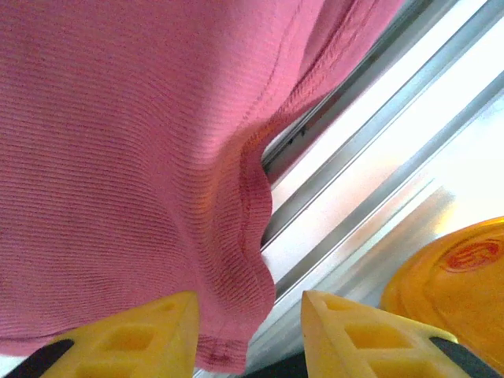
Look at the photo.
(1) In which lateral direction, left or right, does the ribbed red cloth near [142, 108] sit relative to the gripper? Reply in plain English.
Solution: Relative to the end effector, the ribbed red cloth near [142, 108] falls on the left.
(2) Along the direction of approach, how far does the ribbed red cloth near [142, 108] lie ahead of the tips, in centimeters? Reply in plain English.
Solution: Only counting the approach direction, the ribbed red cloth near [142, 108] is forward of the fingertip plane by 2.8 cm.
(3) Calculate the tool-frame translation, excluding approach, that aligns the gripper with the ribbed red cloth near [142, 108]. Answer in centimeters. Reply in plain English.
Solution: To center the ribbed red cloth near [142, 108] on the tool axis, the gripper moves 3.3 cm to the left and 5.3 cm up.
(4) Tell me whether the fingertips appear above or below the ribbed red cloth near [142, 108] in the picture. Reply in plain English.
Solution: In the picture, the fingertips are below the ribbed red cloth near [142, 108].
